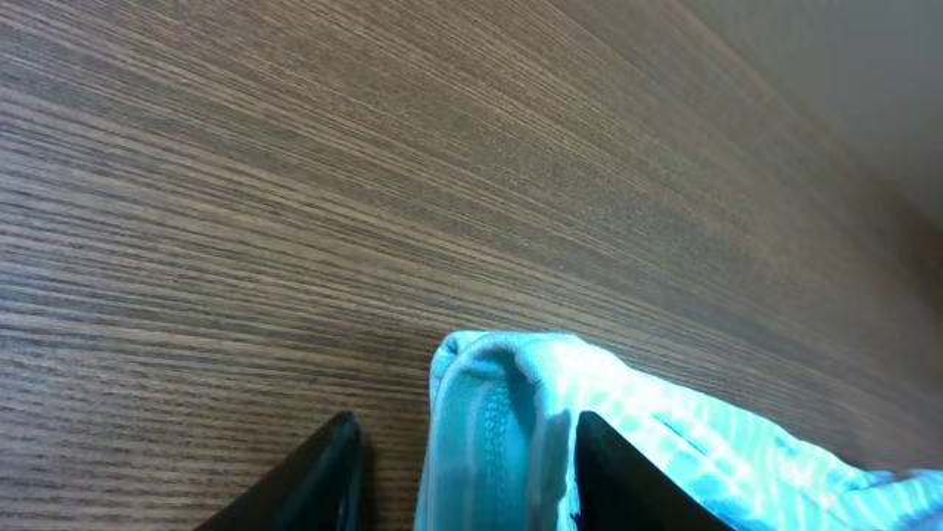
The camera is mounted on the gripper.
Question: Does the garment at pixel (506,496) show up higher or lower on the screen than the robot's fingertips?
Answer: Lower

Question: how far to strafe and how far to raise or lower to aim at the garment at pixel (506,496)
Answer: Right 0.008 m / down 0.016 m

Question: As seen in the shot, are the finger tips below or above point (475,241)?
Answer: Below

